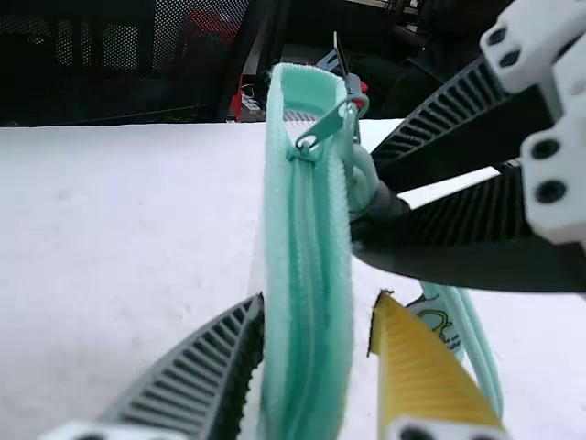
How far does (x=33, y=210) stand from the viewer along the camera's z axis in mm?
355

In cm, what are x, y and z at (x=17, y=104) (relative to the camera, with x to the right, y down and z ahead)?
(-35.3, -14.9, 53.2)

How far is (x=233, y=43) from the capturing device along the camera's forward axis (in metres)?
0.64

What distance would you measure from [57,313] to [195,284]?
97mm

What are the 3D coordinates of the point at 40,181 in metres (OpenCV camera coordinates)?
(-0.232, -0.035, 0.382)

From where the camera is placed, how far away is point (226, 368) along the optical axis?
0.10 meters

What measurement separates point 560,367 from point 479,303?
8.0cm

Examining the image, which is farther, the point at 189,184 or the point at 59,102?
the point at 59,102

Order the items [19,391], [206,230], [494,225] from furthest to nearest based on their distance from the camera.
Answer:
[206,230]
[19,391]
[494,225]

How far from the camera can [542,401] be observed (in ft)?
1.06

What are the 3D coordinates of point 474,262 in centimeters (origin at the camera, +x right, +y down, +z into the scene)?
(3.9, 0.9, 8.9)

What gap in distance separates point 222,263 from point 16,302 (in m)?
0.15

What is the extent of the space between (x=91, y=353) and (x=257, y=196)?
0.22m

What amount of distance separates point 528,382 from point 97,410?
319 mm

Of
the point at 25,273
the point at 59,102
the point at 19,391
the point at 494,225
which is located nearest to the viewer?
the point at 494,225

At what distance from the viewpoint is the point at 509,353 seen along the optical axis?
0.35m

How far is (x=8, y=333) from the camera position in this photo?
27.1cm

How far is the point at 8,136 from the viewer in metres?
0.42

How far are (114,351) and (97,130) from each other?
278mm

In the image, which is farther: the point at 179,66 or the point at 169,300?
the point at 179,66

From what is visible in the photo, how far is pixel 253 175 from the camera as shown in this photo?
0.47 m

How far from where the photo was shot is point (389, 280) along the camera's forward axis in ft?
1.27

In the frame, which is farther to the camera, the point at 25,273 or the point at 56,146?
the point at 56,146
